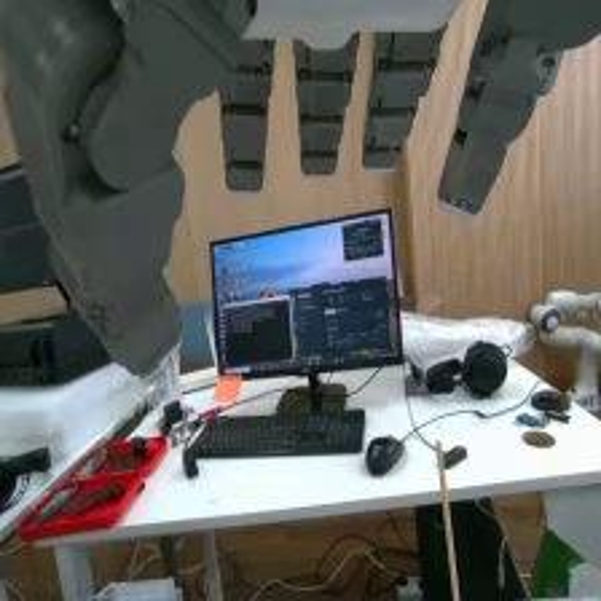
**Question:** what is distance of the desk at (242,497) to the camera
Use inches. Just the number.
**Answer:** 29.3

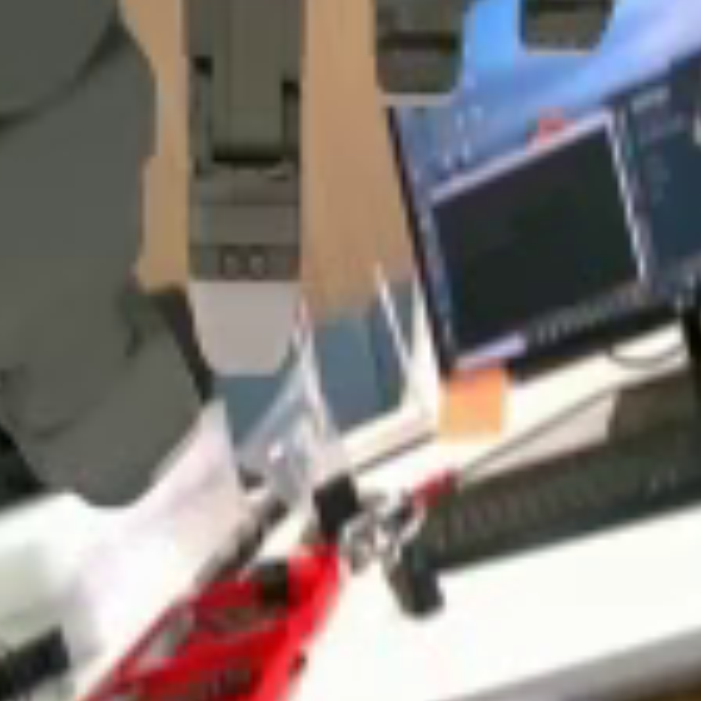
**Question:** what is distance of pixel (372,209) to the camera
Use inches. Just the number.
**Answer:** 107.6

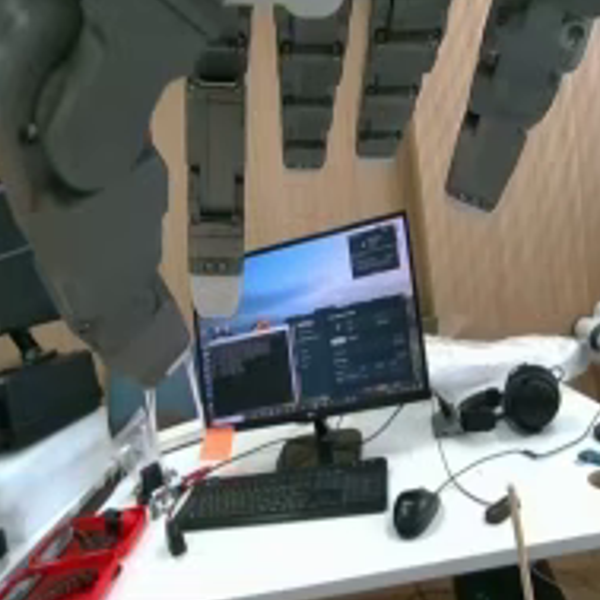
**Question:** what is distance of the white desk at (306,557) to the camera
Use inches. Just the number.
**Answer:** 27.9

